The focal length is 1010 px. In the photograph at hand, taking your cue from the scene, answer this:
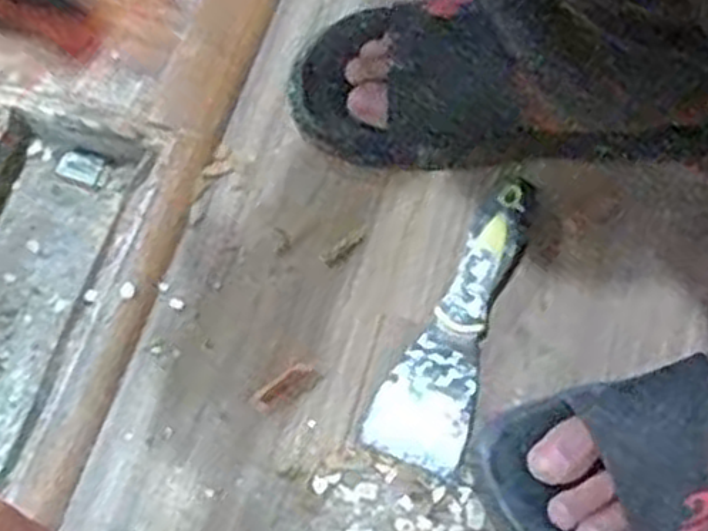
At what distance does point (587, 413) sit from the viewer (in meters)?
0.567

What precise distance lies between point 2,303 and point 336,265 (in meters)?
0.224

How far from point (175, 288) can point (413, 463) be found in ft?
0.594

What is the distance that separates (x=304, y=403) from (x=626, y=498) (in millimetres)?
192

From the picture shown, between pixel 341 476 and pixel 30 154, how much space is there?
0.318 meters

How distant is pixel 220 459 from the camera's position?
59.0 centimetres

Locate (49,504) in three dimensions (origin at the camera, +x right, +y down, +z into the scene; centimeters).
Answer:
(-16.9, 13.3, 56.6)

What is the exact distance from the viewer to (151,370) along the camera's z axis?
0.610m

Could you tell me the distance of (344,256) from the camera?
25.33 inches

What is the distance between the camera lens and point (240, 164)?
0.663 meters

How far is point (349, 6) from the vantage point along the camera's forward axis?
721mm

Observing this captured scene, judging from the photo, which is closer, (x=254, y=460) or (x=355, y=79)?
(x=254, y=460)

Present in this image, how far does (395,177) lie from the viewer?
66.1cm

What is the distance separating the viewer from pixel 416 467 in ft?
1.928

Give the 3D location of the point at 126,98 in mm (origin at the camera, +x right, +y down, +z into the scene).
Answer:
(-150, -110, 673)

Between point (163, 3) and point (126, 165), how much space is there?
4.60 inches

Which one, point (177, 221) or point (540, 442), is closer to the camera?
point (540, 442)

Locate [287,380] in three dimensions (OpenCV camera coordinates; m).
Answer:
(-0.040, 0.069, 0.611)

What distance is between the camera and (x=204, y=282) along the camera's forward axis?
632mm

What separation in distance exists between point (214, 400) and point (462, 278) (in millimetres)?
166
